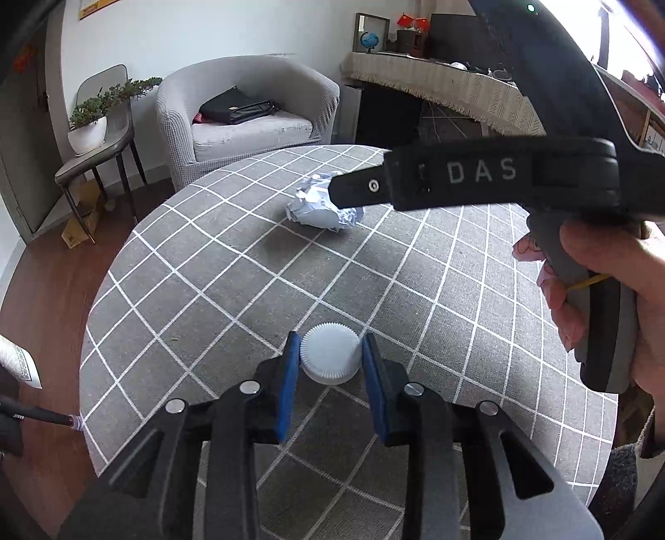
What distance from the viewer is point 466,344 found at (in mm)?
137

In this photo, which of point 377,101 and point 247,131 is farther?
point 377,101

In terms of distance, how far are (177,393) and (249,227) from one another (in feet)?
0.435

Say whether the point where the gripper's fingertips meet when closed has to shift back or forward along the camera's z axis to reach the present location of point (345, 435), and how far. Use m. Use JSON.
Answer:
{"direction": "back", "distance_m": 0.028}

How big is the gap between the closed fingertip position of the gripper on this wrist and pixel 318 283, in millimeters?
43

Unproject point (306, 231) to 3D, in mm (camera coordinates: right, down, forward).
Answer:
(-18, -33, 192)

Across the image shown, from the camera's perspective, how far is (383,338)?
0.453ft

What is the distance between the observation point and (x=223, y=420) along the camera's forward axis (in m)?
0.060

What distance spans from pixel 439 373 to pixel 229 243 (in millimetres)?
165

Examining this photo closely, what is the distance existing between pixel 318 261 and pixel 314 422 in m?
0.103

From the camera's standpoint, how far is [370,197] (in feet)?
0.376

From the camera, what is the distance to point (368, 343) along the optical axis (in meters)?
0.112

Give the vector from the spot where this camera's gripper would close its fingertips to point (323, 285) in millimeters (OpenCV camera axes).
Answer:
(-4, -28, 29)

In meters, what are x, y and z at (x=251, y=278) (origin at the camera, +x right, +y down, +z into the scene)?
(-0.051, 0.002, 0.159)

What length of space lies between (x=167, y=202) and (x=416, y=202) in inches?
9.09

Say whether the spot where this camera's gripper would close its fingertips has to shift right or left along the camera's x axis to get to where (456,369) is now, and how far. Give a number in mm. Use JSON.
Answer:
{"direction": "right", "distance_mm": 72}

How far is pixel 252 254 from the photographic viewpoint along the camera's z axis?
172 millimetres

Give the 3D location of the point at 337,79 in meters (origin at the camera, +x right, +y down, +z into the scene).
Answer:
(0.044, -1.223, 1.255)

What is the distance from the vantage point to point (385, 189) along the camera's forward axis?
107mm

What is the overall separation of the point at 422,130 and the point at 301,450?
1.758 m

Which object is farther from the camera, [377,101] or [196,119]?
[377,101]

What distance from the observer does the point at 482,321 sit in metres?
0.149

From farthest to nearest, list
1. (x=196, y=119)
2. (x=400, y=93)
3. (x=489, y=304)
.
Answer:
(x=400, y=93)
(x=196, y=119)
(x=489, y=304)

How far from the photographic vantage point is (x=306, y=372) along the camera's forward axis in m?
0.117

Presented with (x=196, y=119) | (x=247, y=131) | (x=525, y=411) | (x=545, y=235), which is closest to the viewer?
(x=545, y=235)

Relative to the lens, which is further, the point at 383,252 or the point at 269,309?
the point at 383,252

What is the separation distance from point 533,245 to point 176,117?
35.79 inches
